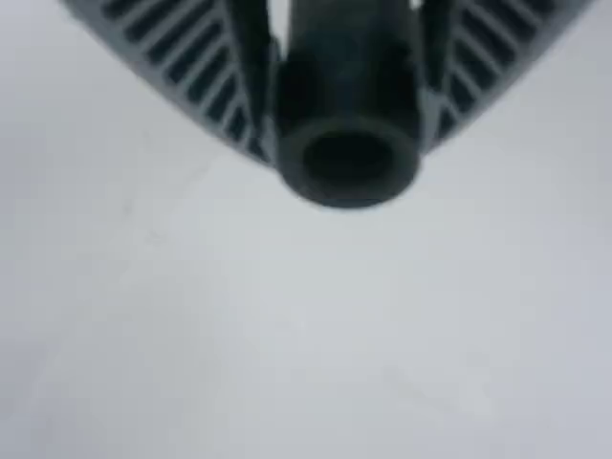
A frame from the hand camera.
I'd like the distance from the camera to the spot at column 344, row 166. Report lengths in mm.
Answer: I'd estimate 86 millimeters.
